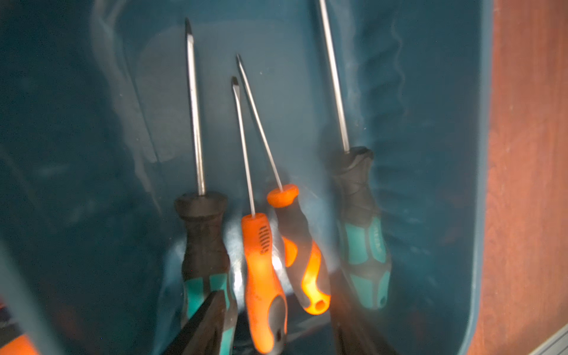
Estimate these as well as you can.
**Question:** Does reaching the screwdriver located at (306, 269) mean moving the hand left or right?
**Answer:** right

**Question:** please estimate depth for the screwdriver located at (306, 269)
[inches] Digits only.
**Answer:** 4

